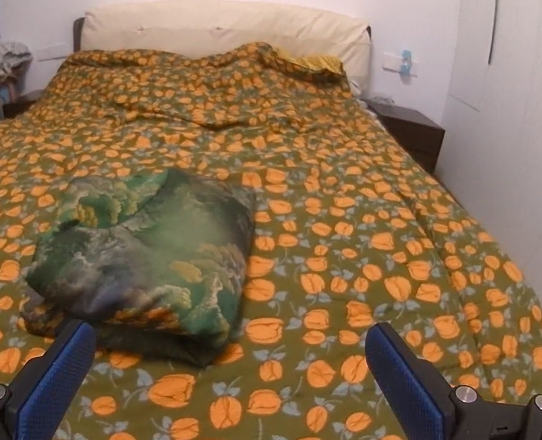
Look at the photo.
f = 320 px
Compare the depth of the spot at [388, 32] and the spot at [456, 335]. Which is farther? the spot at [388, 32]
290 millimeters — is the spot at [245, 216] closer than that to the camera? no
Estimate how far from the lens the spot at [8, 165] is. roughly 730 millimeters
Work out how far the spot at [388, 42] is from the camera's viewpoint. roughly 1652 millimeters
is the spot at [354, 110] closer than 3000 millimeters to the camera yes
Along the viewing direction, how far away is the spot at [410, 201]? roughly 777 millimeters
